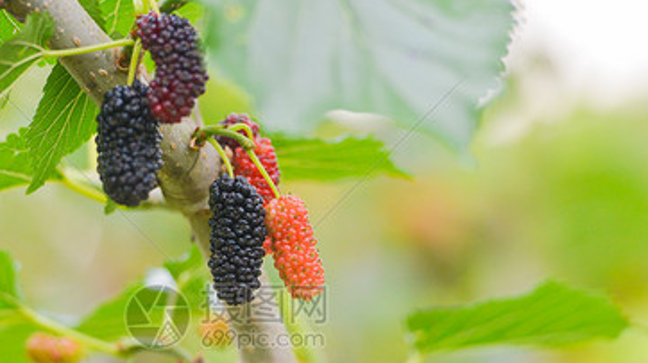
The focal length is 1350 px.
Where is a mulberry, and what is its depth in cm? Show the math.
Pixel: (235, 238)
Endpoints: (235, 177), (237, 304)
Apparent span = √((237 - 235)² + (304 - 177)²) = 127 px
True span ≈ 2.6 cm
Distance = focal length · true span / apparent span = 1350 · 2.6 / 127 = 27.6 cm
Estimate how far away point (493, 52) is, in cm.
23.7
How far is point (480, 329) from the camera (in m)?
0.36
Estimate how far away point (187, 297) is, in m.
0.36
